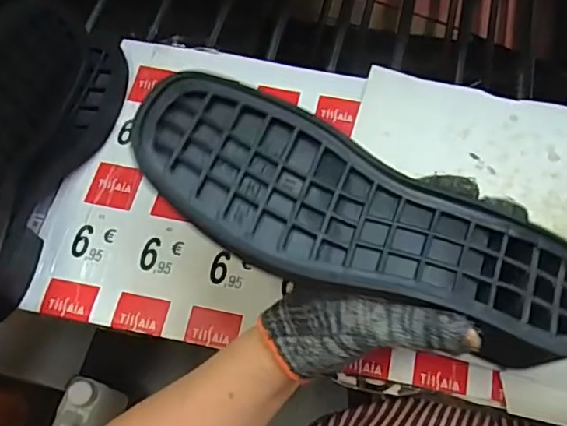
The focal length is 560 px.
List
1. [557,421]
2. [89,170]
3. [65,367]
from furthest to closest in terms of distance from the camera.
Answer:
[65,367]
[89,170]
[557,421]

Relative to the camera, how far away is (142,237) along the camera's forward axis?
450mm

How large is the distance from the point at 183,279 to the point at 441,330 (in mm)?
223

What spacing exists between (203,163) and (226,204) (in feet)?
0.095

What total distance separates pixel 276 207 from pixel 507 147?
248 mm

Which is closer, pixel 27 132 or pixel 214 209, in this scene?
pixel 214 209

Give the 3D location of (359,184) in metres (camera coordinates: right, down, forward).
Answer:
(0.046, -0.017, 0.333)

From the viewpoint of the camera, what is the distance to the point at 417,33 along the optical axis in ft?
2.861

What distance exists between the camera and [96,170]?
0.482m

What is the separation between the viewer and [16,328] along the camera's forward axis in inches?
30.81

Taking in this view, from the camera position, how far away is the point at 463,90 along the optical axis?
1.643 feet

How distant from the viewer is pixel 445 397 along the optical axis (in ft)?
1.296

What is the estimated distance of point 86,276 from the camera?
442 mm

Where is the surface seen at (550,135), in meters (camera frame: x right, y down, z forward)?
(0.230, -0.066, 0.470)

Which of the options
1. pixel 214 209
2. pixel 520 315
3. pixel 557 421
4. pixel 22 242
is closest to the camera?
pixel 520 315

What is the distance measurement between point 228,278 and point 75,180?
0.517 ft

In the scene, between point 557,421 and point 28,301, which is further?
point 28,301

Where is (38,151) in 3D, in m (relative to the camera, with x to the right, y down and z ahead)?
(-0.197, -0.050, 0.464)

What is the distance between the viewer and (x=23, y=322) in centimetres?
79.2

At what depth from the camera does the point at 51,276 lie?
1.449ft

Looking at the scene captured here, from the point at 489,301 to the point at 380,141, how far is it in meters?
0.218

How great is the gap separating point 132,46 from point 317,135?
0.875 ft

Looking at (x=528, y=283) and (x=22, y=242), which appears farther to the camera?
(x=22, y=242)
